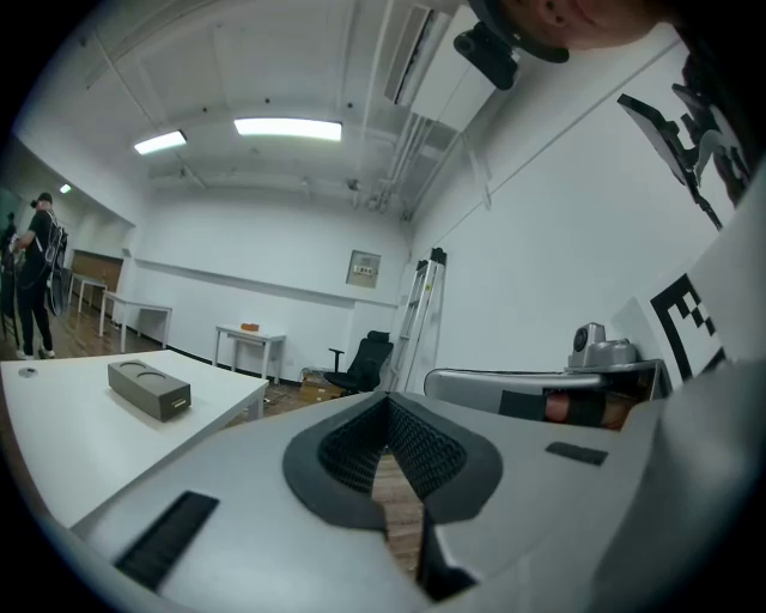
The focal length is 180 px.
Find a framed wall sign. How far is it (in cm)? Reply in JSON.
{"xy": [362, 268], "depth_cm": 275.7}
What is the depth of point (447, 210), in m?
1.806
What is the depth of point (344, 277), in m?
2.684
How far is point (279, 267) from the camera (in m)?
2.480
